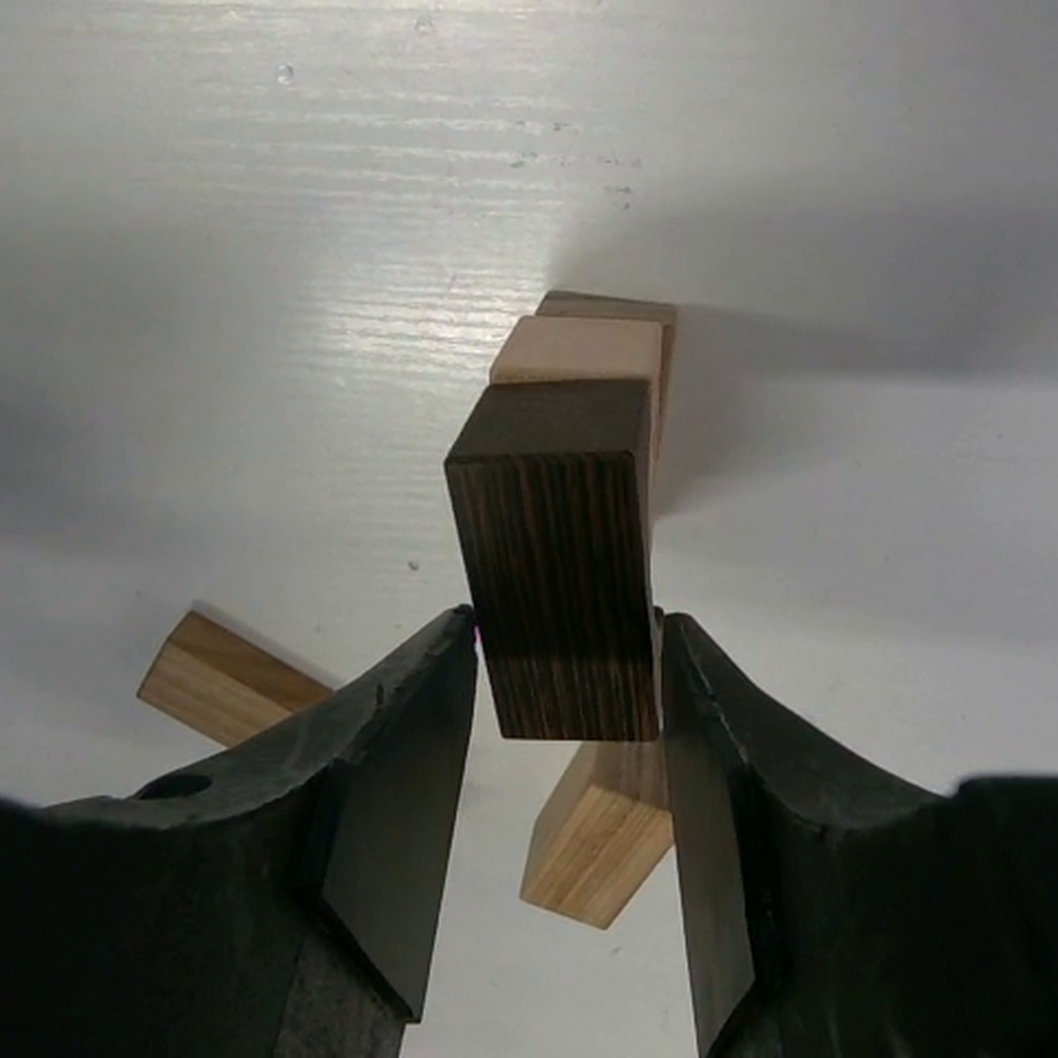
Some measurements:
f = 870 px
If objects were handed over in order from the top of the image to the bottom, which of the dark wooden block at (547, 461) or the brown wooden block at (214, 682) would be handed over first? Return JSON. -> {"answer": "the dark wooden block"}
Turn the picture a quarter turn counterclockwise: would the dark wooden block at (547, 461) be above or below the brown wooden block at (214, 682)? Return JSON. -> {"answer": "above"}
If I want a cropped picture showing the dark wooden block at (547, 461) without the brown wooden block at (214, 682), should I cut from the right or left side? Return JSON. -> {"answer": "left"}
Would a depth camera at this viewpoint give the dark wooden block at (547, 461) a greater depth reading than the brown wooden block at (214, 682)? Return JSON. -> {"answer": "no"}
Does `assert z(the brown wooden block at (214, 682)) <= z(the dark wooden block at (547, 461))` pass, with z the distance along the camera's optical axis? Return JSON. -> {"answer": "no"}
